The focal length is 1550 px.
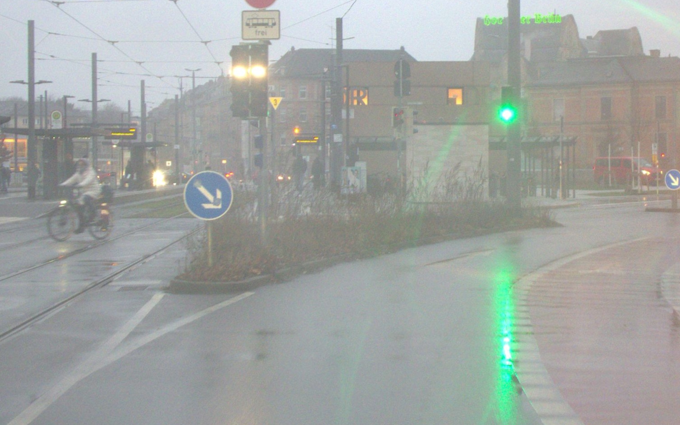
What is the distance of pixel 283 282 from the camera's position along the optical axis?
18972mm

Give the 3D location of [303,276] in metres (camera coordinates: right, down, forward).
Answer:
(-0.45, 0.78, 18.98)

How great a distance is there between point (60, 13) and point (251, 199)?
319cm

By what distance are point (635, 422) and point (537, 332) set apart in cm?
533

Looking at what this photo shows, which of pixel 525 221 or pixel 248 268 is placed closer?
pixel 248 268

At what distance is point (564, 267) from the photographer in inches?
1808

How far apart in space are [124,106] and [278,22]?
16.2 feet

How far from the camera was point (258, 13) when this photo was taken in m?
23.1

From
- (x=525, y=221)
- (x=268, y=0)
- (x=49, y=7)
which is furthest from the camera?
(x=525, y=221)

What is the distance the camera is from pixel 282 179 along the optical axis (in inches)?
744

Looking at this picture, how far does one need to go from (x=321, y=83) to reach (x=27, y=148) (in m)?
3.62

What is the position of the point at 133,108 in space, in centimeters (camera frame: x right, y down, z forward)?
(-250, -126, 1883)

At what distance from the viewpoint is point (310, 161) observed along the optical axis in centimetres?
1889

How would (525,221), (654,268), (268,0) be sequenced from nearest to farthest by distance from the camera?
(268,0)
(525,221)
(654,268)

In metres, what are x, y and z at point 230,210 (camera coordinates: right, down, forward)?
(-1.34, -0.03, 18.92)

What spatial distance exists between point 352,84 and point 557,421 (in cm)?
937

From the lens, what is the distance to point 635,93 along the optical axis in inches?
1794

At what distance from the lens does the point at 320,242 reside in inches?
743

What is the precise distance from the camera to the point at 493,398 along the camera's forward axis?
1867 centimetres

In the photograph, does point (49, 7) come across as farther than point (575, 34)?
No

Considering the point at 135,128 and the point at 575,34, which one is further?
the point at 575,34

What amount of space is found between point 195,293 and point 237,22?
5.67 m

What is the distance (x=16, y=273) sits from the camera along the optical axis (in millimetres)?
18666
